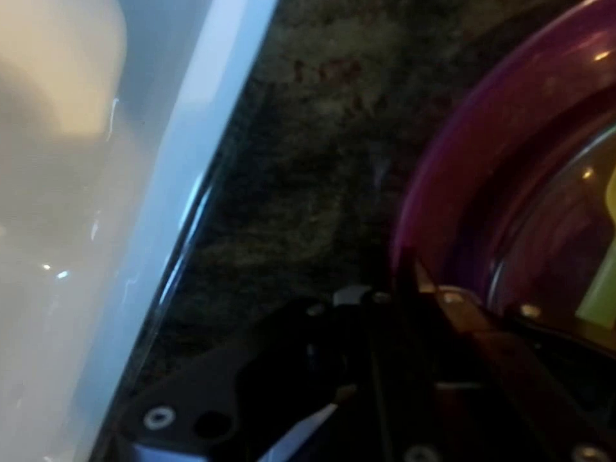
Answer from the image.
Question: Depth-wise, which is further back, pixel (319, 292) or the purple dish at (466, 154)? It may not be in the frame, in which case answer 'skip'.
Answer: Pixel (319, 292)

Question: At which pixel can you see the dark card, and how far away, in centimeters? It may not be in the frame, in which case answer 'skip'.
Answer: skip

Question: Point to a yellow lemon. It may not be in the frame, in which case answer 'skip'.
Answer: skip

